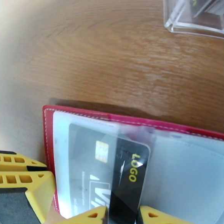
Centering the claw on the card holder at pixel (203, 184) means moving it four centimetres to the right and two centimetres up.
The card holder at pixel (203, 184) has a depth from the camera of eight centimetres.
